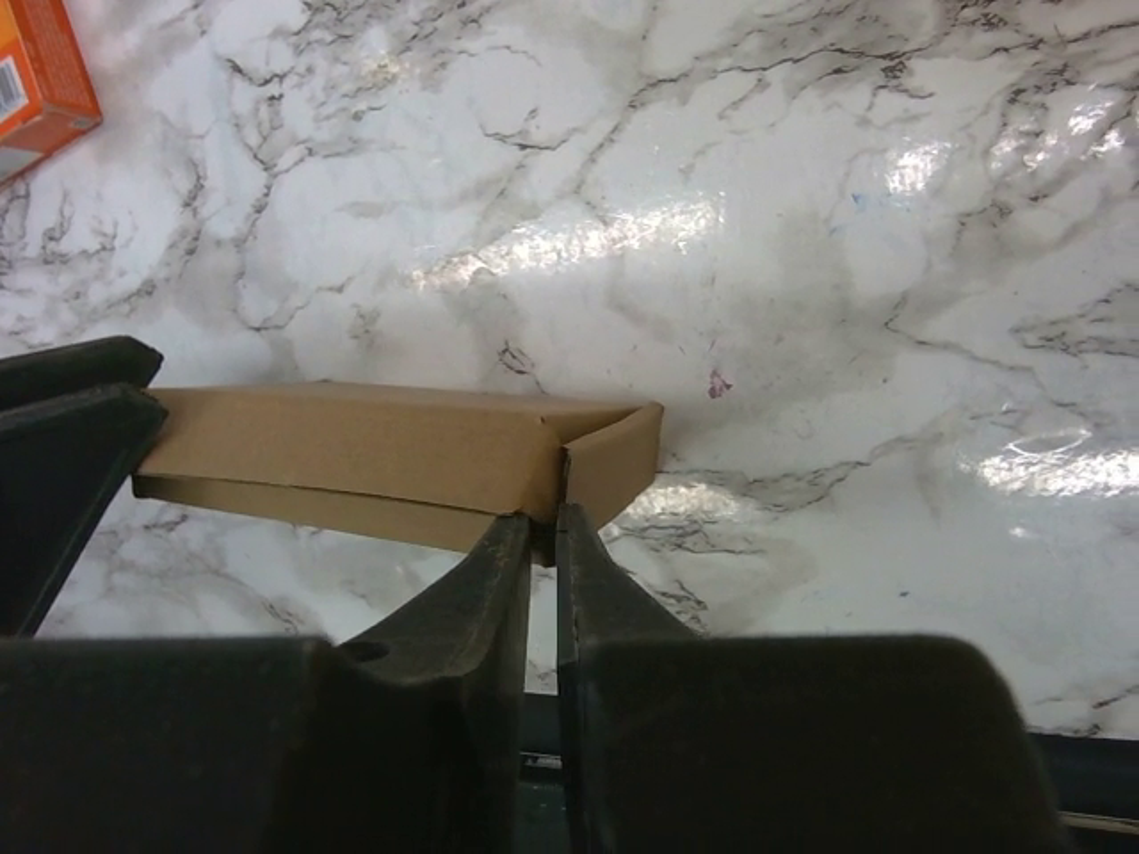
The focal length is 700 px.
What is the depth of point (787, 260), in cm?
20.0
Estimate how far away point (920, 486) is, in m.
0.198
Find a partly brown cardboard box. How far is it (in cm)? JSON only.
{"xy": [378, 461], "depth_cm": 15.7}
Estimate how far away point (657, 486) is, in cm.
22.6
